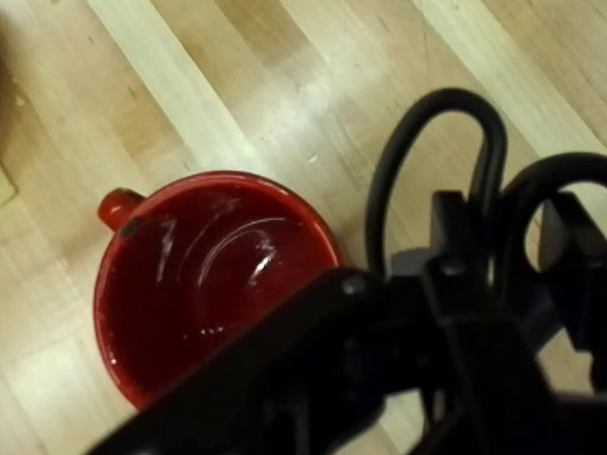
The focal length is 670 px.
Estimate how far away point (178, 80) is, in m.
0.341
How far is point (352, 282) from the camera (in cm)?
11.7
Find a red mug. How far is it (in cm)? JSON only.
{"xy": [222, 243], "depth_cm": 29.7}
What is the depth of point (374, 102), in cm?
32.9
